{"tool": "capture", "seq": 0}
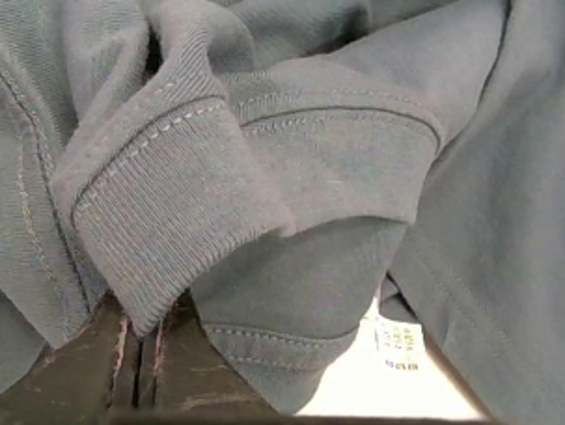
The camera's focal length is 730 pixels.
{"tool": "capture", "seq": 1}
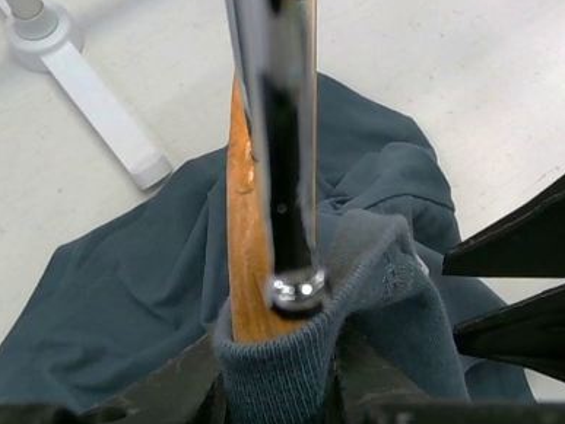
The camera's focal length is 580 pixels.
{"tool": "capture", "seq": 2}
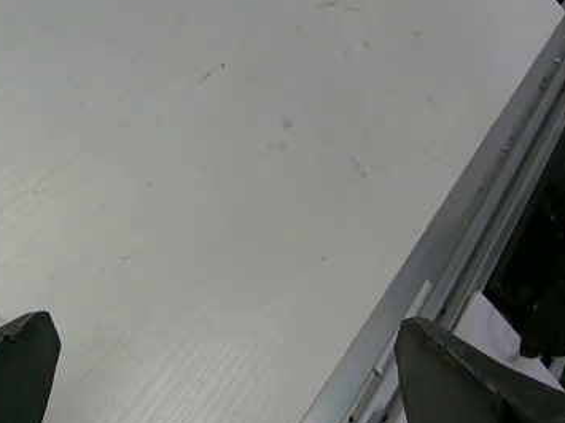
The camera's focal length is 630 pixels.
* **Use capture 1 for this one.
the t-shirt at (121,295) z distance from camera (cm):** 42.5
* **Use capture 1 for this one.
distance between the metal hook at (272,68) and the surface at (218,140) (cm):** 42.2
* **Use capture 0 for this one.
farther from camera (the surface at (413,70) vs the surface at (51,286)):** surface at (413,70)
